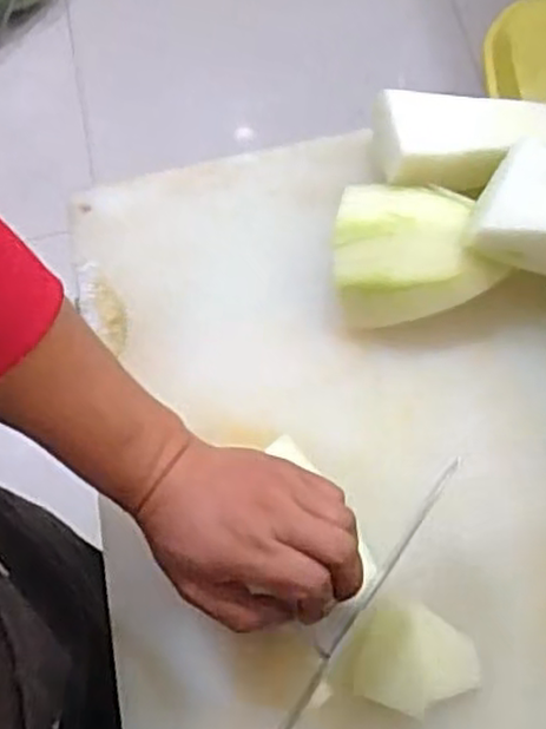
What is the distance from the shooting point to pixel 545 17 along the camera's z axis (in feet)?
3.569

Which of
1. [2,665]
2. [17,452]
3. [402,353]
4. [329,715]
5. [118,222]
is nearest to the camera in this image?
[2,665]

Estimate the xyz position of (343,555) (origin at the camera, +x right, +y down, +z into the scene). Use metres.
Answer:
(0.039, 0.103, 0.448)

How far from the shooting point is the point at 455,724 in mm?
510

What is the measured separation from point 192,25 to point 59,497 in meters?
1.331

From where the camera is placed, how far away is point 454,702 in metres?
0.515

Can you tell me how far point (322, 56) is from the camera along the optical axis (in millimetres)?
1810

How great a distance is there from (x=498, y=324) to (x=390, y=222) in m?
0.105

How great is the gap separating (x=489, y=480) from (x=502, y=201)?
0.626ft

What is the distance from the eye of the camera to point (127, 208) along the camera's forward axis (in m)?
0.646

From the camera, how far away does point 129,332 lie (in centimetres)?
62.3

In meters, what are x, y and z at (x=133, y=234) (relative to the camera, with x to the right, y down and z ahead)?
(-0.105, -0.101, 0.640)

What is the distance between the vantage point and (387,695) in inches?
19.88

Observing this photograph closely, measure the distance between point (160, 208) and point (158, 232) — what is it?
0.020 m

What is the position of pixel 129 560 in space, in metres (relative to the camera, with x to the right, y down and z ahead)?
(-0.092, 0.127, 0.555)

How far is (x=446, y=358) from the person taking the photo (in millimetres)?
571

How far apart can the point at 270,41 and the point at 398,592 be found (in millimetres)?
1559

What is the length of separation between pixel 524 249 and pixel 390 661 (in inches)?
10.93

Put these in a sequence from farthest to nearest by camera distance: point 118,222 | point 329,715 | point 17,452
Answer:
point 17,452 > point 118,222 > point 329,715

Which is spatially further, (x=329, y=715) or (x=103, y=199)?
(x=103, y=199)

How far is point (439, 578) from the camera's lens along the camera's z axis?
527mm

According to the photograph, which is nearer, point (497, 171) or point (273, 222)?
point (497, 171)

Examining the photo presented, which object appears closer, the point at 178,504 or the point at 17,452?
the point at 178,504
